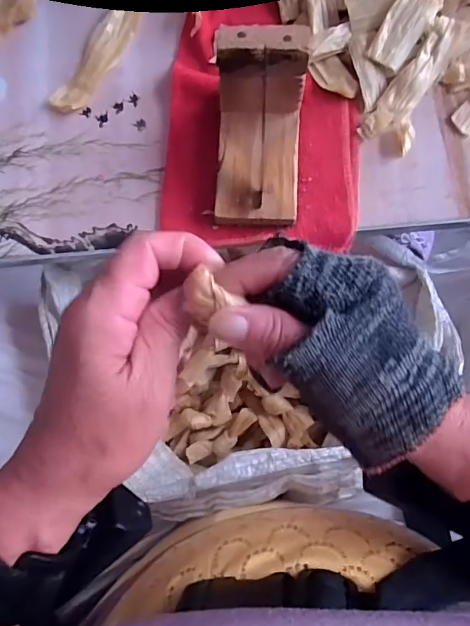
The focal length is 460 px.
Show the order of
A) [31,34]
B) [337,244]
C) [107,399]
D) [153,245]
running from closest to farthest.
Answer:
1. [107,399]
2. [153,245]
3. [337,244]
4. [31,34]

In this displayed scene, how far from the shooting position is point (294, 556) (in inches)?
9.81

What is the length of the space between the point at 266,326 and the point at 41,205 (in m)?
0.252

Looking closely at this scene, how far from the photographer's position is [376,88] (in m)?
0.367

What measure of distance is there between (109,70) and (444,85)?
27.4cm

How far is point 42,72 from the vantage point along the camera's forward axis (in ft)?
1.271

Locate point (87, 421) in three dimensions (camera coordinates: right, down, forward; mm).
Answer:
(-59, 43, 185)

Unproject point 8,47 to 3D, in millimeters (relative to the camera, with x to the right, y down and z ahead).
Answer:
(-192, -225, 393)

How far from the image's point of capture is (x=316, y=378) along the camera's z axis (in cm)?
19.0

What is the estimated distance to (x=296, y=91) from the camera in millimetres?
331

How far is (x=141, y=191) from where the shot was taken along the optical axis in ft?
1.204

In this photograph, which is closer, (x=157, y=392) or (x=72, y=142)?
(x=157, y=392)

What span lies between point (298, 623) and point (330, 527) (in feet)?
0.276

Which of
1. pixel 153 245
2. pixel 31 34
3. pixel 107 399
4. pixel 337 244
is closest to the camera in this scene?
pixel 107 399

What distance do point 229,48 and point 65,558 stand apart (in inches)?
11.86

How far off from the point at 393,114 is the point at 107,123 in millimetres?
228

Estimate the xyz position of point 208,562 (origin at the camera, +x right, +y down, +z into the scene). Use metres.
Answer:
(-0.015, 0.139, 0.257)

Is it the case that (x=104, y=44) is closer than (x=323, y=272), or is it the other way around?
(x=323, y=272)

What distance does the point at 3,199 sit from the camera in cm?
36.8

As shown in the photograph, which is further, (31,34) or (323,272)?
(31,34)

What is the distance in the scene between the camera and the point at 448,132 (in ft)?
1.202

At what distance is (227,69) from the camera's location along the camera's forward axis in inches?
12.18

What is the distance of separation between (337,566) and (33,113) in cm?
39.3
